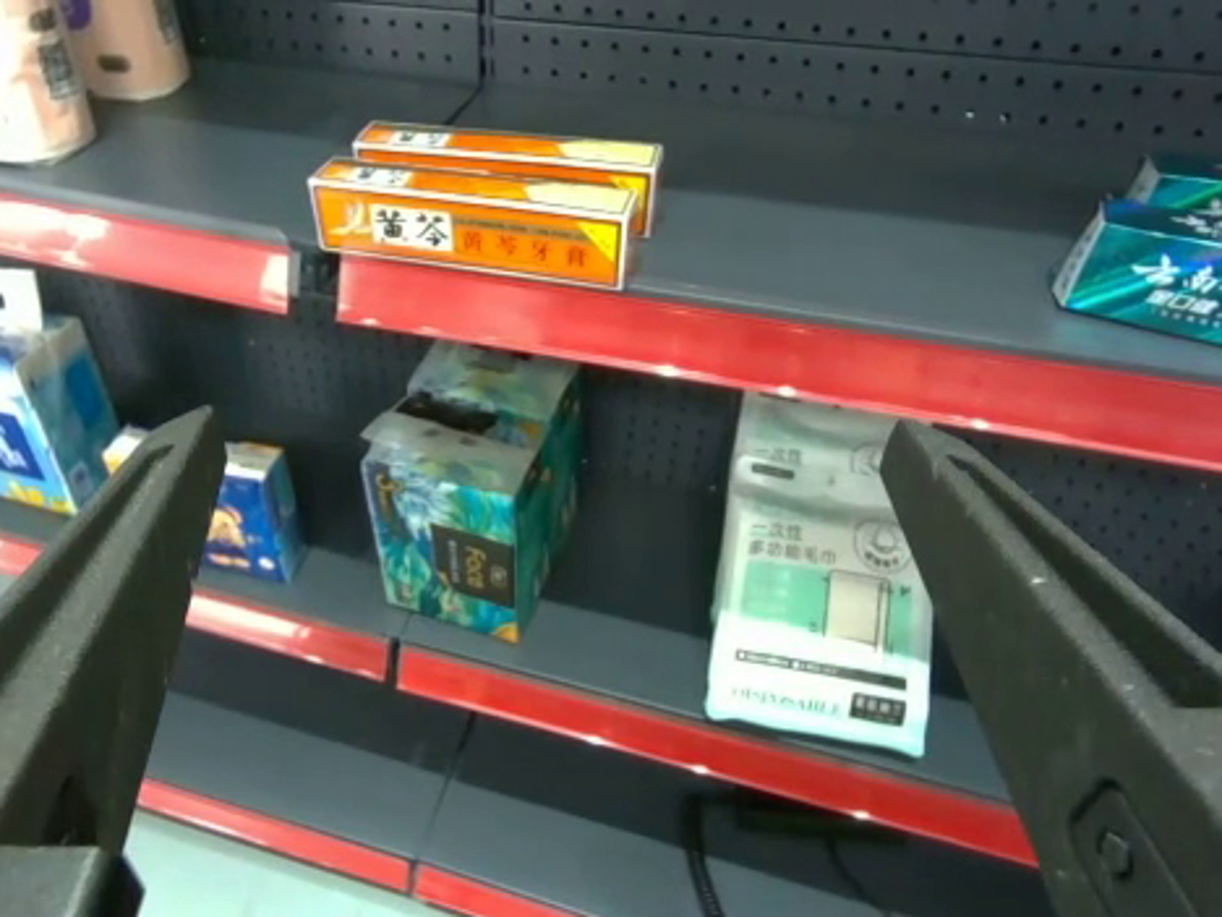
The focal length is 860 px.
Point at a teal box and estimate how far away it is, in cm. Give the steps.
Pixel: (1178, 273)
Edge pixels: (1189, 335), (1214, 221)
Size in the image = √((1214 - 1189)² + (335 - 221)²) = 117 px
Actual size ≈ 5.6 cm
Distance = focal length · actual size / size in the image = 860 · 5.6 / 117 = 41.2 cm
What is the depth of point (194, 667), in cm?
113.7
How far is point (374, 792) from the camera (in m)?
1.021
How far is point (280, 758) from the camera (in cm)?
104.9
